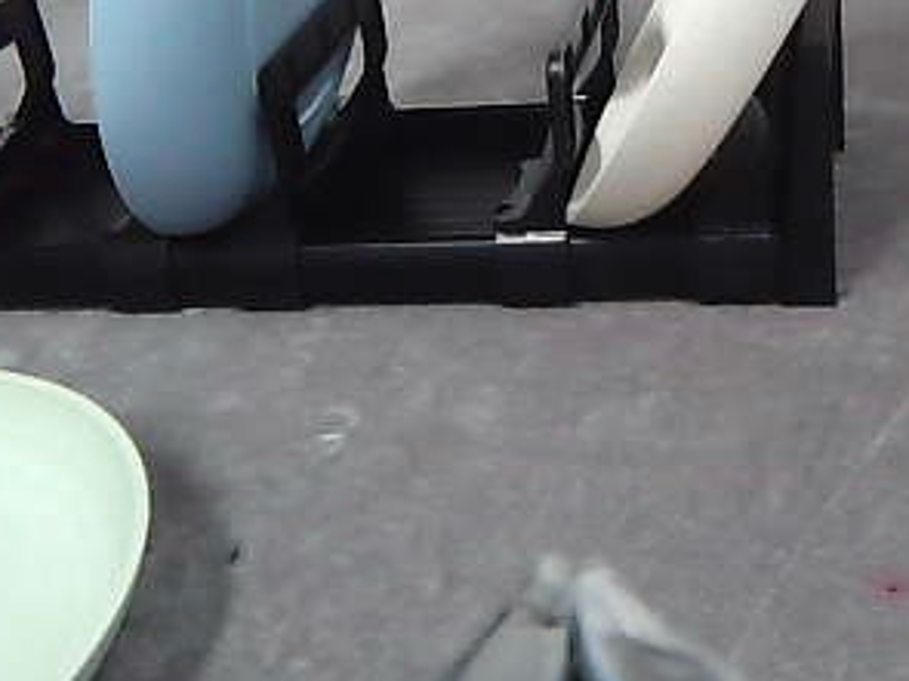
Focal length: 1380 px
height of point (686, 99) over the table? About 7.6 centimetres
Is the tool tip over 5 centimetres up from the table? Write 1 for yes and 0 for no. 1
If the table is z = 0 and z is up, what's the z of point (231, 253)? About 1.9 centimetres
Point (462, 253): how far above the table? About 1.6 centimetres
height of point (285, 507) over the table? About 0.0 centimetres
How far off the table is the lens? About 21.8 centimetres
